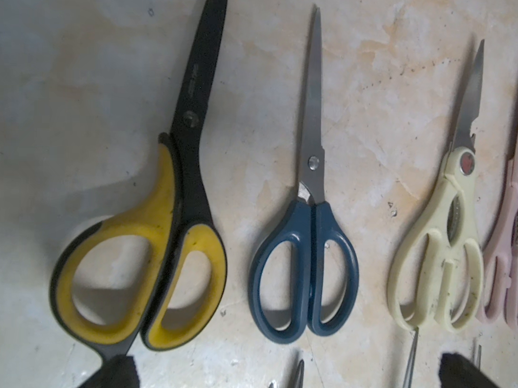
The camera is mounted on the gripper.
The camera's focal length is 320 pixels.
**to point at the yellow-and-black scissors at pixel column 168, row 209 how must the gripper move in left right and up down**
left: 5.4 centimeters, up: 1.9 centimeters

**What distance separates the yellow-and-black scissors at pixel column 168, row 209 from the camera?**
about 13.7 centimeters

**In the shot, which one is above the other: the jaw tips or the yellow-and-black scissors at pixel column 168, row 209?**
the yellow-and-black scissors at pixel column 168, row 209

